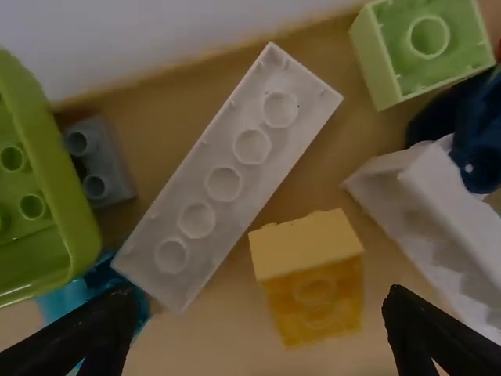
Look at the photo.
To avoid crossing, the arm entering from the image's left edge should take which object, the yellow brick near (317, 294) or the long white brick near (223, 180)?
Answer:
the long white brick
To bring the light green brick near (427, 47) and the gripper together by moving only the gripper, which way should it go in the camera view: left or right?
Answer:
right
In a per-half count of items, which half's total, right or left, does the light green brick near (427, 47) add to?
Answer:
right
